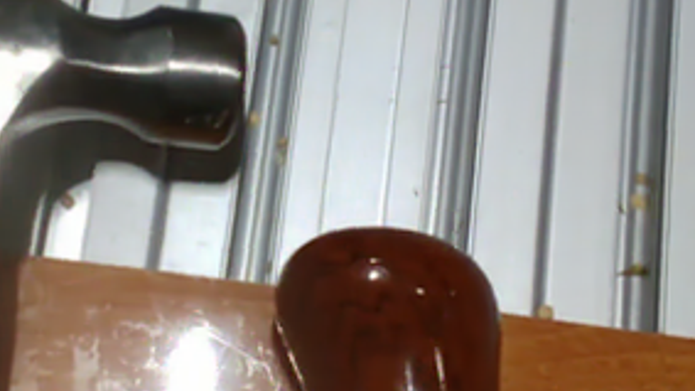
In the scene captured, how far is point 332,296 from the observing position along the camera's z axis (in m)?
0.20

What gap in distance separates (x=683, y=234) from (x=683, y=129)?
0.087 feet

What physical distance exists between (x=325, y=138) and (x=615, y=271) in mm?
75

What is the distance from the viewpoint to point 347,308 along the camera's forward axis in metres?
0.20

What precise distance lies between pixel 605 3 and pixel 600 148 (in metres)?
0.04

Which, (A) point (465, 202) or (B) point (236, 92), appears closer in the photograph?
(B) point (236, 92)

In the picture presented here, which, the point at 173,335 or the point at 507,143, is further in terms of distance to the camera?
the point at 507,143

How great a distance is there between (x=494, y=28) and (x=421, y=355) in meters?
0.11

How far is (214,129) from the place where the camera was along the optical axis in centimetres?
21.7

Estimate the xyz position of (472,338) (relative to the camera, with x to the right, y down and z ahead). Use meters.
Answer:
(0.023, 0.026, 0.206)

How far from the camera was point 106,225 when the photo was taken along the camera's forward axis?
10.10 inches

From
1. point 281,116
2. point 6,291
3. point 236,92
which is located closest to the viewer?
point 236,92

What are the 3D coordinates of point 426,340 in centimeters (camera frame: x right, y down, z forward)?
(1.4, 2.6, 20.1)

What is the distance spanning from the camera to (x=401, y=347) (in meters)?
0.20

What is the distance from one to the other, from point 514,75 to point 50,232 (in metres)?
0.12

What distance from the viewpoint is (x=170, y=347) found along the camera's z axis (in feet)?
0.81

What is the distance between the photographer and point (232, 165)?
264 mm

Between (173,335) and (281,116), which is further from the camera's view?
(281,116)

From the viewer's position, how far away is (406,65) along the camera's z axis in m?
0.28

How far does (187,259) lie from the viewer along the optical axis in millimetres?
257

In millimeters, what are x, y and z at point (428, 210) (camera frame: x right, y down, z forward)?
(19, 4, 267)

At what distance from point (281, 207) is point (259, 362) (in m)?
0.04

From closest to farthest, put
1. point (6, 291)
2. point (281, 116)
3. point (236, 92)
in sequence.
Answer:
point (236, 92) → point (6, 291) → point (281, 116)
